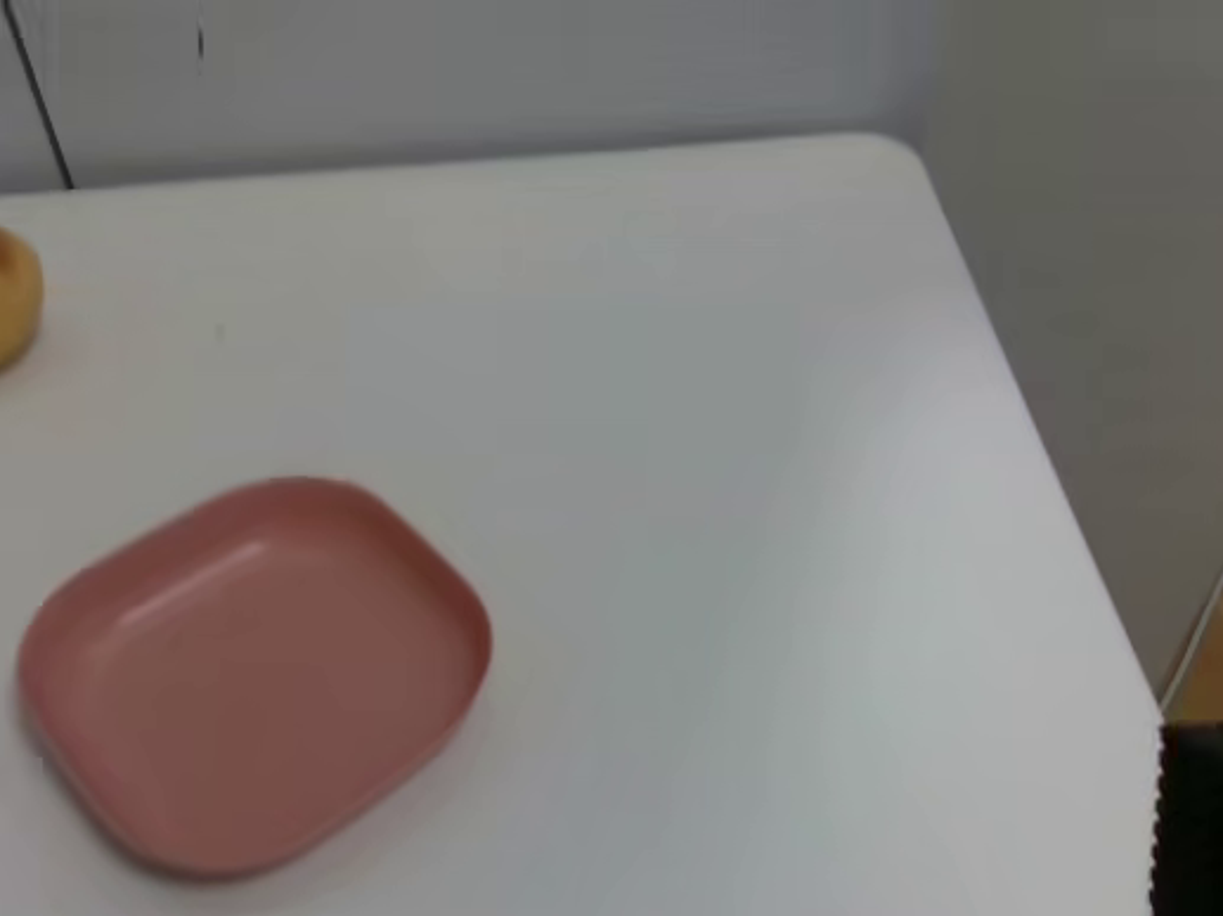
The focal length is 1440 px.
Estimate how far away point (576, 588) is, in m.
0.504
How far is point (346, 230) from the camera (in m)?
0.637
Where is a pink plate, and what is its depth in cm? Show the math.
Position in the image: (247, 673)
Opposite edges: (74, 794), (432, 547)
Size in pixels = √((432 − 74)² + (794 − 547)²) = 435 px
Physical size ≈ 13.8 cm
Distance from the camera = focal length × physical size ÷ size in pixels = 1440 × 13.8 ÷ 435 = 45.7 cm
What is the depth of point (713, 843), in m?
0.438
